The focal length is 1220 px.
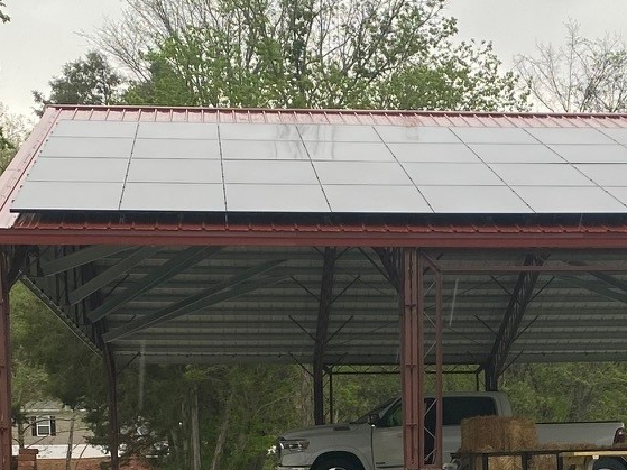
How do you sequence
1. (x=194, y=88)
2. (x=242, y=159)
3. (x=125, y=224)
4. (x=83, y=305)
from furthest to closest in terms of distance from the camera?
(x=194, y=88)
(x=83, y=305)
(x=242, y=159)
(x=125, y=224)

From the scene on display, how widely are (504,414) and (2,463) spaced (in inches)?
342

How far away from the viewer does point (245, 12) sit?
41.8 m

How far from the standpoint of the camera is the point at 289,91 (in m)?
39.5

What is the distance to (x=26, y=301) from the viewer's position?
141ft

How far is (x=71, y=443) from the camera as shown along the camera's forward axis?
5018 centimetres

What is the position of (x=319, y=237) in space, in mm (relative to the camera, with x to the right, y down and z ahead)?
(69, 29, 15286)

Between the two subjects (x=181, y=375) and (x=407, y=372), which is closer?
(x=407, y=372)

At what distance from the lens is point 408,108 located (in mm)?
39611

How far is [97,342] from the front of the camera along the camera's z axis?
2332 cm

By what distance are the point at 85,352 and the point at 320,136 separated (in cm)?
2142

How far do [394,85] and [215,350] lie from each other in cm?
1676

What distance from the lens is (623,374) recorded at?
139 ft

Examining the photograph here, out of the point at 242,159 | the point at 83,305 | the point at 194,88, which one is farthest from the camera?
the point at 194,88

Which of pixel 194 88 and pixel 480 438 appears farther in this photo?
pixel 194 88

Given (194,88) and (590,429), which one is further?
(194,88)

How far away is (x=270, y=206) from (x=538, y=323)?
1049cm

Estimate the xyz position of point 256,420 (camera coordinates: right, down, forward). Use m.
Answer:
(-1.90, 6.16, 40.29)

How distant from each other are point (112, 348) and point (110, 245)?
934cm

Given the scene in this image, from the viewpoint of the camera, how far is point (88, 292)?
1813 centimetres

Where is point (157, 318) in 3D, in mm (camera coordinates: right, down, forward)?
(-2633, 1401, 20456)

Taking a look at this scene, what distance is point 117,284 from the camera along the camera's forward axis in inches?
833

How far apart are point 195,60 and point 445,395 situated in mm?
21963
